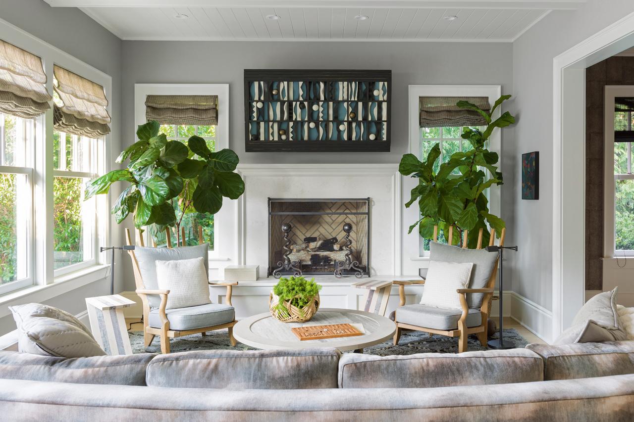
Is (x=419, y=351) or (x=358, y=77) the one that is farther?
(x=358, y=77)

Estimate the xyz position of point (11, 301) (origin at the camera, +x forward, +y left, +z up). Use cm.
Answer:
(328, 203, -60)

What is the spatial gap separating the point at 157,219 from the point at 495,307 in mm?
3585

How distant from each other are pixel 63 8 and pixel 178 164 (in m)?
1.54

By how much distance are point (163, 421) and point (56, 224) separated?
3.27 metres

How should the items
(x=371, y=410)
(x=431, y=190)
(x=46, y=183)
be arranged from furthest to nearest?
(x=431, y=190), (x=46, y=183), (x=371, y=410)

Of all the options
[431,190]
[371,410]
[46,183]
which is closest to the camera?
[371,410]

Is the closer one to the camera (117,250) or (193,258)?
(193,258)

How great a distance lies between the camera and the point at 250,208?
5.29m

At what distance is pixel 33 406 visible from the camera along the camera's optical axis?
56.2 inches

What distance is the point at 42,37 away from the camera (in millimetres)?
3750

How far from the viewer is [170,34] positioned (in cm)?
506

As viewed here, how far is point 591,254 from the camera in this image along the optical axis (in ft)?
18.2

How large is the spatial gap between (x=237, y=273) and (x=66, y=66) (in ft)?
7.94

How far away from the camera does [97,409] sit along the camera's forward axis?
1.41 m

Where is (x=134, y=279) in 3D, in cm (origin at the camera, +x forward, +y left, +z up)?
(532, 196, -74)

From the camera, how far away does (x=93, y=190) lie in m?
4.04

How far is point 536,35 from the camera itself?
4.66 m

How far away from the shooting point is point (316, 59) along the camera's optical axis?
5.23 meters

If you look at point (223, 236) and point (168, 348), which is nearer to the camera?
point (168, 348)

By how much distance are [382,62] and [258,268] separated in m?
2.55

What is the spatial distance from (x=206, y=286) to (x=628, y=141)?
16.2 ft

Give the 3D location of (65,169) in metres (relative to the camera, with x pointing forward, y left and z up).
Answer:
(4.25, 2.16, 0.35)
